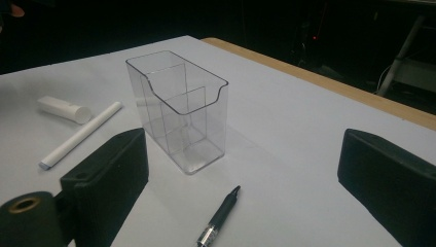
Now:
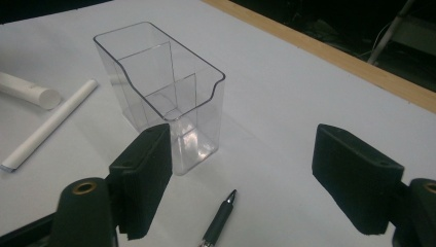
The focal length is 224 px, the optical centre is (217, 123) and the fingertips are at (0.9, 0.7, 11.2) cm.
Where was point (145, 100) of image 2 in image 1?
[163, 102]
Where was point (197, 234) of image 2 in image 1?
[204, 220]
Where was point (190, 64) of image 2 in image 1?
[200, 78]
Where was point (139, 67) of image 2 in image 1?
[160, 80]
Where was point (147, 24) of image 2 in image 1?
[168, 52]
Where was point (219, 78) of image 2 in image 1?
[223, 84]
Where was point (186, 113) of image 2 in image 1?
[197, 110]
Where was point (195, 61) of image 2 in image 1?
[205, 75]
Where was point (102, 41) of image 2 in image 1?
[133, 62]
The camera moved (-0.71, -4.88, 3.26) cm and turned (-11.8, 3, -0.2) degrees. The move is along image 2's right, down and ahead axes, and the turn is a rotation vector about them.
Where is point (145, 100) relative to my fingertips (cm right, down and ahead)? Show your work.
In image 1: (163, 102)
Lens distortion: small
With the camera's turn undone = (163, 102) rotated by (11.8, -3, 0.2) degrees = (148, 53)
Parallax in y = 53 − 100 = -47 px
Pixels from centre = 53 − 123 = -70 px
Depth = (focal length × move down − pixels from centre × move ahead) / parallax = (224 × (-4.88) − (-70) × 3.26) / (-47) = (-1093.12 − (-228.2)) / (-47) = -864.92 / (-47) = 18.4 cm
Right of the camera = (x − centre x) × depth / focal length = (145 − 217) × 18.4 / 224 = -5.9 cm
Down from the camera = (y − centre y) × depth / focal length = (100 − 123) × 18.4 / 224 = -1.9 cm
From the fingertips = (right, down, depth) − fingertips = (-5.9, -1.9, 18.4) − (0.9, 0.7, 11.2) = (-6.8, -2.6, 7.2) cm
Between the fingers? no
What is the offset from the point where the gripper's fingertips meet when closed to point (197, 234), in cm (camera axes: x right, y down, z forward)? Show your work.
In image 1: (204, 220)
Lens distortion: small
With the camera's turn undone = (204, 220) rotated by (11.8, -3, 0.2) degrees = (193, 169)
Parallax in y = 169 − 234 = -65 px
Pixels from centre = 169 − 123 = 46 px
Depth = (focal length × move down − pixels from centre × move ahead) / parallax = (224 × (-4.88) − 46 × 3.26) / (-65) = (-1093.12 − 149.96) / (-65) = -1243.08 / (-65) = 19.1 cm
Right of the camera = (x − centre x) × depth / focal length = (197 − 217) × 19.1 / 224 = -1.7 cm
Down from the camera = (y − centre y) × depth / focal length = (234 − 123) × 19.1 / 224 = 9.5 cm
From the fingertips = (right, down, depth) − fingertips = (-1.7, 9.5, 19.1) − (0.9, 0.7, 11.2) = (-2.6, 8.8, 7.9) cm
Between the fingers? no
